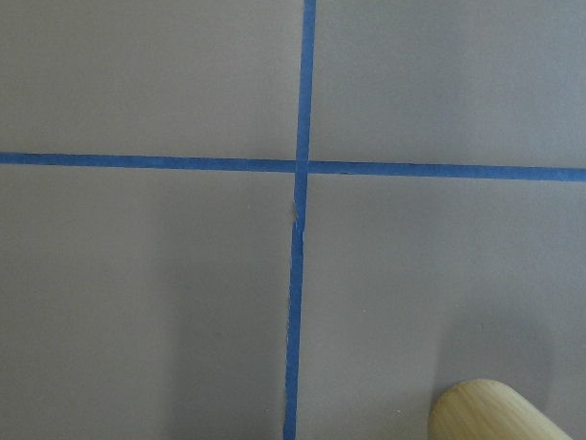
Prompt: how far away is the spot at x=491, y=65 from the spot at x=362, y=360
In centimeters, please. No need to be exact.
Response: 25 centimeters

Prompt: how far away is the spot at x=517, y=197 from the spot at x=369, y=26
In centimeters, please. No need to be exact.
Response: 18 centimeters

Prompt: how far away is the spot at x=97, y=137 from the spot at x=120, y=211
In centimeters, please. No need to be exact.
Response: 7 centimeters

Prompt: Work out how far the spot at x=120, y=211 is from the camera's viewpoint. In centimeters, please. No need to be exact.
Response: 37 centimeters

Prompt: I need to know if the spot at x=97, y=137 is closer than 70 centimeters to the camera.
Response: Yes

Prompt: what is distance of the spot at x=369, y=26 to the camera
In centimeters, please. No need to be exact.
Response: 36 centimeters

